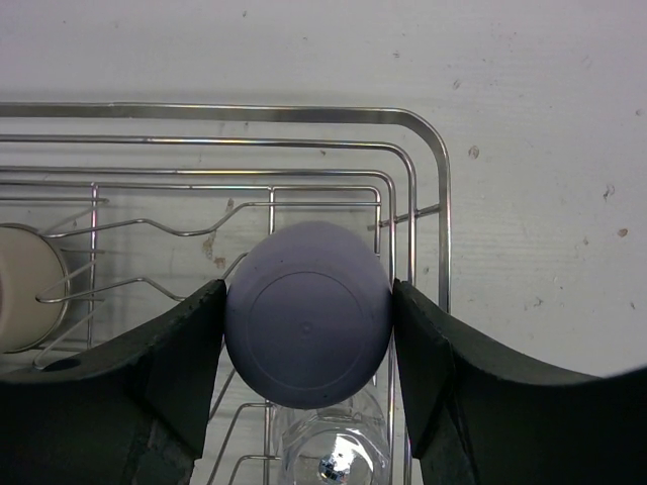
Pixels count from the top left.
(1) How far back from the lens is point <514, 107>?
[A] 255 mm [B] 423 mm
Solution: [A] 255 mm
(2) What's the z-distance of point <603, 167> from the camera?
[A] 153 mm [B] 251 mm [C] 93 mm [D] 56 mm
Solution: [B] 251 mm
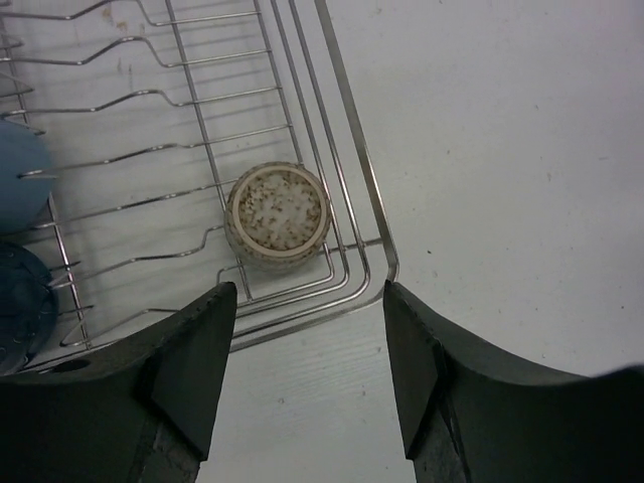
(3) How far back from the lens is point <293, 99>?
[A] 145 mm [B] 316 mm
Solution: [B] 316 mm
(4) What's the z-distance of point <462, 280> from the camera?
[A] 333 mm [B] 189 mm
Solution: [A] 333 mm
